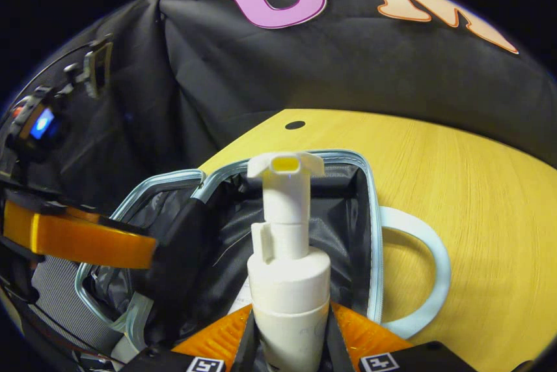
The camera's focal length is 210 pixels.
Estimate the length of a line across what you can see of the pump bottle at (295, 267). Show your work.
Real size ≈ 3.9 cm
Endpoints: (247, 267), (330, 267)
Apparent size = 330 − 247 = 83 px
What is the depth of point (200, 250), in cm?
26.3
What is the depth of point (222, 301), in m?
0.234
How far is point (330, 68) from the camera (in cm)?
44.6
